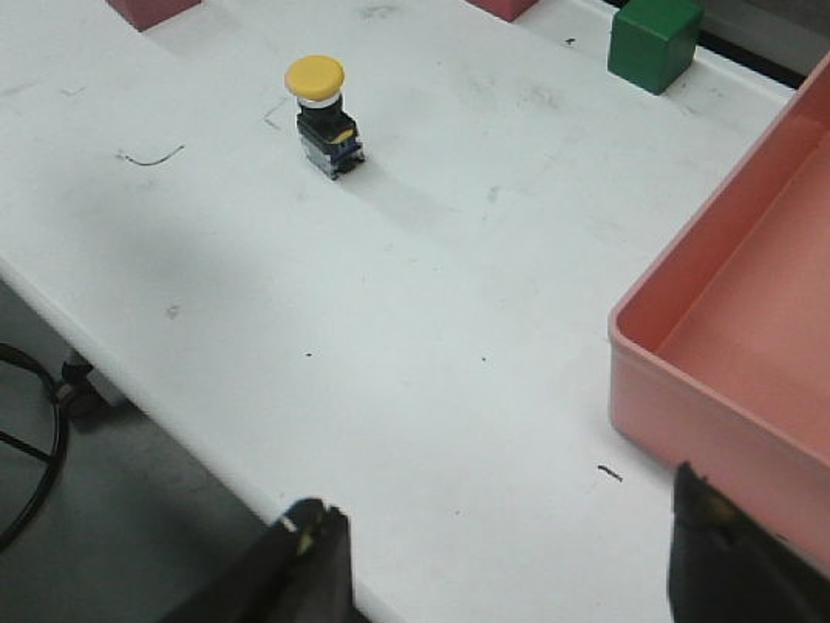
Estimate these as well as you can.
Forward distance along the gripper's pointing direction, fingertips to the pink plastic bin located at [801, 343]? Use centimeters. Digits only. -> 33.2
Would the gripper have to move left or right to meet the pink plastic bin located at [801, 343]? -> right
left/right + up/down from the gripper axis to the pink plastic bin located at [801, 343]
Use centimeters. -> right: 18.1, then down: 9.2
